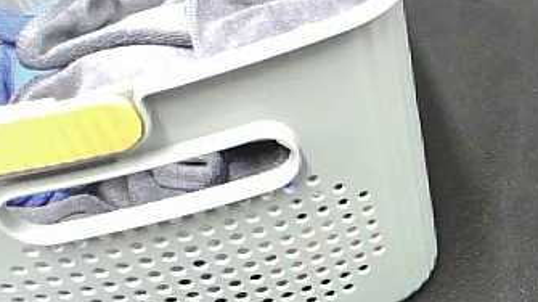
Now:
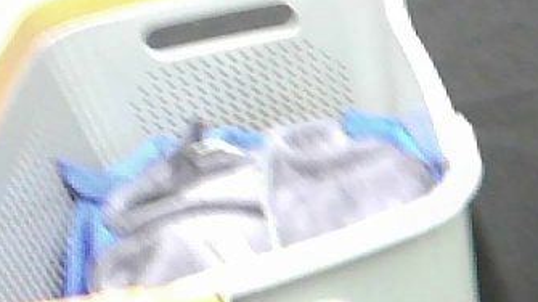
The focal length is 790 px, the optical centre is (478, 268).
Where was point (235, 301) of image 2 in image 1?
[146, 99]
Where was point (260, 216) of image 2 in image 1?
[187, 46]
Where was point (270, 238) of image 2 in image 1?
[194, 60]
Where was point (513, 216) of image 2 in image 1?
[465, 63]
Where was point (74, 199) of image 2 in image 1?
out of view
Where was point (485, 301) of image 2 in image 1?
[435, 148]
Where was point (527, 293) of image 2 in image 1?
[479, 139]
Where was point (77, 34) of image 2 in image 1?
out of view
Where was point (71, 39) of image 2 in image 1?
out of view
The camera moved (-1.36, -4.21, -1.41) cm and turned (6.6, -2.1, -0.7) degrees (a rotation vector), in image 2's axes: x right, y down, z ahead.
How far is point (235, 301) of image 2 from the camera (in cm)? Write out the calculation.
Match in image 1: (146, 99)
Lens distortion: small
Without the rotation = (146, 99) rotated by (-6.6, 2.1, 0.7) degrees = (187, 190)
Parallax in y = 190 - 301 = -111 px
Pixels from centre = 190 - 268 = -78 px
Depth = (focal length * move down - pixels from centre * move ahead) / parallax = (790 * (-4.21) - (-78) * (-1.41)) / (-111) = (-3325.9 - 109.98) / (-111) = -3435.88 / (-111) = 31.0 cm
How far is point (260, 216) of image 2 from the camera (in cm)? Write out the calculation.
Match in image 1: (187, 46)
Lens distortion: small
Without the rotation = (187, 46) rotated by (-6.6, 2.1, 0.7) degrees = (228, 140)
Parallax in y = 140 - 216 = -76 px
Pixels from centre = 140 - 268 = -128 px
Depth = (focal length * move down - pixels from centre * move ahead) / parallax = (790 * (-4.21) - (-128) * (-1.41)) / (-76) = (-3325.9 - 180.48) / (-76) = -3506.38 / (-76) = 46.1 cm
